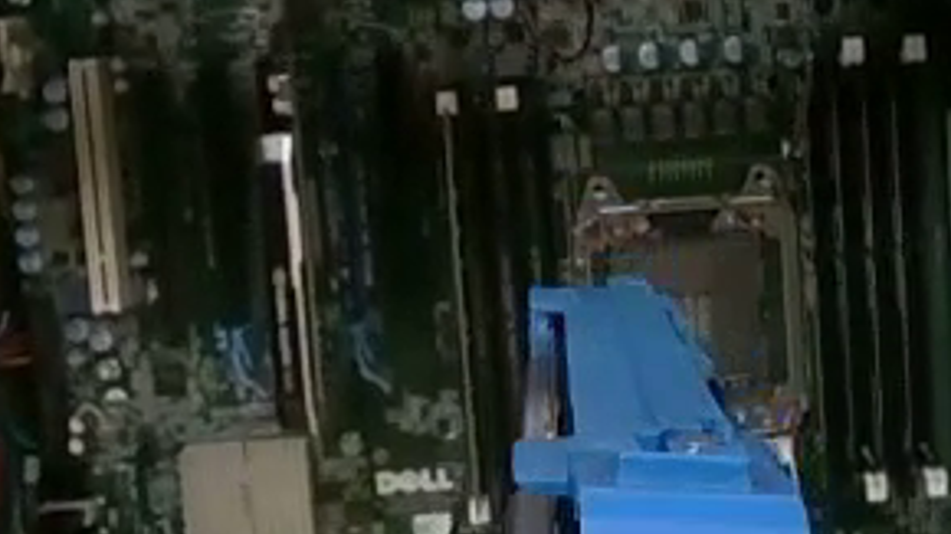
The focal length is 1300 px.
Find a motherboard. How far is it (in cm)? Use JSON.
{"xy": [247, 417], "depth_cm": 45.7}
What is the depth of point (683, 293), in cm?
45.4
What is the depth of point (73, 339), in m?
0.449
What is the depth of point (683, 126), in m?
0.448
